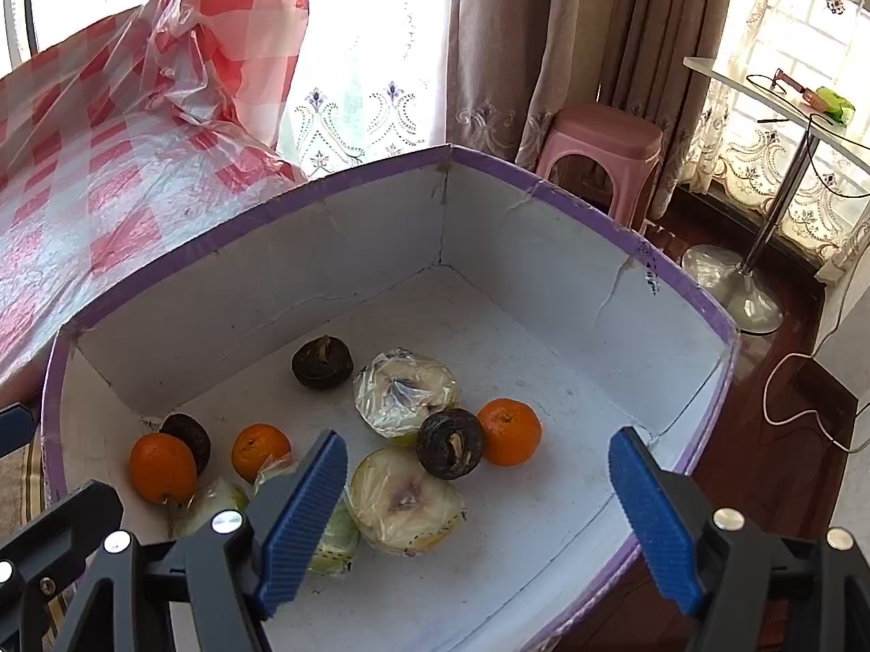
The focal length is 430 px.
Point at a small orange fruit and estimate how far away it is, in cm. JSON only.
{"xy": [513, 429], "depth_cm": 23.9}
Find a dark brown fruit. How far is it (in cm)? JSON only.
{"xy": [452, 435], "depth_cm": 21.5}
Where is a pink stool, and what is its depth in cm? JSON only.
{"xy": [624, 143], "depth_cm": 92.0}
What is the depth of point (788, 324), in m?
1.214
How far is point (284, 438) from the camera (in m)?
0.228
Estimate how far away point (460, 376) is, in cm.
29.6
